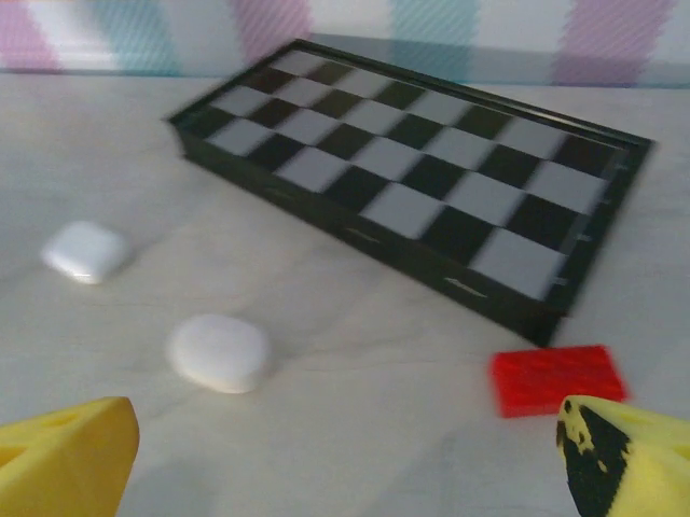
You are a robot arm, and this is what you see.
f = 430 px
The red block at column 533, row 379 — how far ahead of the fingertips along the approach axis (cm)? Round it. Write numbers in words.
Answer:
eleven centimetres
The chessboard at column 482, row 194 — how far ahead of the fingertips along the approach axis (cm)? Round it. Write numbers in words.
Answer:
twenty-one centimetres
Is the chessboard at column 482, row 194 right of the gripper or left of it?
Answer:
right
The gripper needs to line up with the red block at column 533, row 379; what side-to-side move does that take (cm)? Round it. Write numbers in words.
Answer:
right ten centimetres
